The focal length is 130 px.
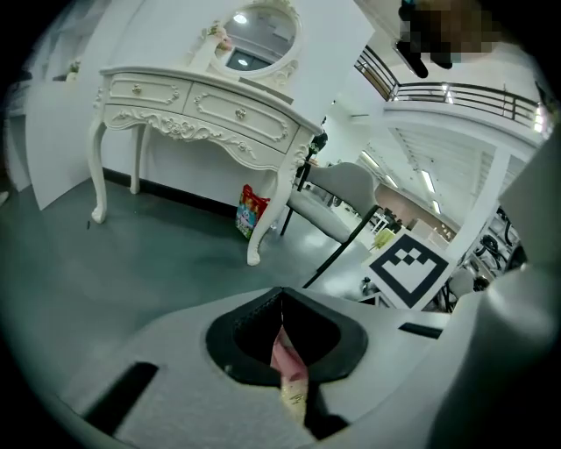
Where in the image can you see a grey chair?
(337,189)

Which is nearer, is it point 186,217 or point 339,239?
point 339,239

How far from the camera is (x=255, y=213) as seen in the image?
794 mm

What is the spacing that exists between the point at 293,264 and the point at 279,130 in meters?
0.83

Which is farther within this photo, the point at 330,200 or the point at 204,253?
the point at 330,200

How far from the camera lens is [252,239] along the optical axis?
0.68 m

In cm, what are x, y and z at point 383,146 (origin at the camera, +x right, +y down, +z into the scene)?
(339.9, -246.5, 338.0)

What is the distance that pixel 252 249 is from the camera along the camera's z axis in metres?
0.70

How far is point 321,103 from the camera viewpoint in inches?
27.51

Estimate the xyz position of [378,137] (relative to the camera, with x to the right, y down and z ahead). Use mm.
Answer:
(2998, -2587, 3111)

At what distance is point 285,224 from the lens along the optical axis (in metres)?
1.10

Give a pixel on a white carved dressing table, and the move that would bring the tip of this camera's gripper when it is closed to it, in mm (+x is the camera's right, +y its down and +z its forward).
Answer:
(202,109), offset (-266, -427, 213)

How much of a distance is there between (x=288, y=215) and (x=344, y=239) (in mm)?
541

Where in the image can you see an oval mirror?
[259, 31]

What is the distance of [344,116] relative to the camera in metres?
3.00

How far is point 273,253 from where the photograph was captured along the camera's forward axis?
93.0cm

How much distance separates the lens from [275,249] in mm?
979

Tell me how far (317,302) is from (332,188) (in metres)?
0.89

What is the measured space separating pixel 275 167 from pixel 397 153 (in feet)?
15.98

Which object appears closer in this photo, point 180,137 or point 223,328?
point 223,328

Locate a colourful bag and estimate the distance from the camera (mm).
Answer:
[251, 210], 811 mm
